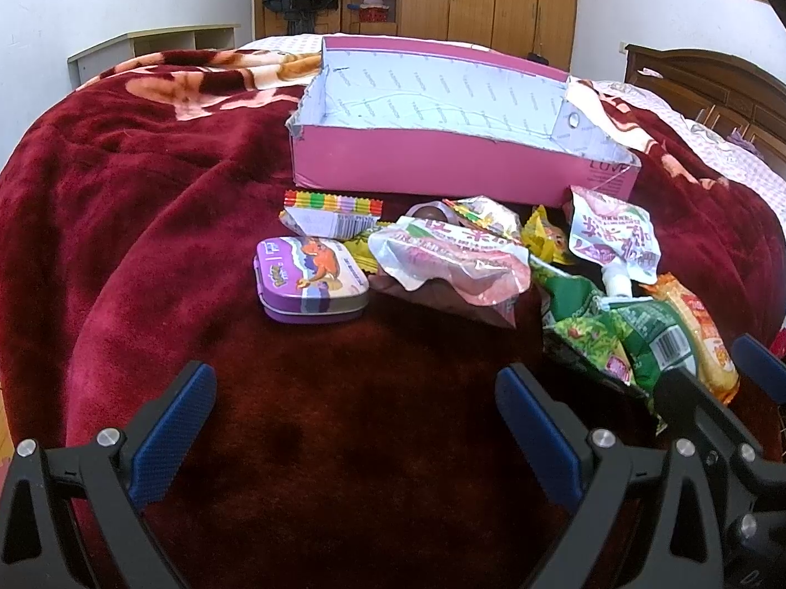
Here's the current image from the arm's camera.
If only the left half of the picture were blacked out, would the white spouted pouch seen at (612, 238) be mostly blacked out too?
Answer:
No.
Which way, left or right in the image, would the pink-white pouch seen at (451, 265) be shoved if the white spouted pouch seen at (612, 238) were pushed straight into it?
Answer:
Left.
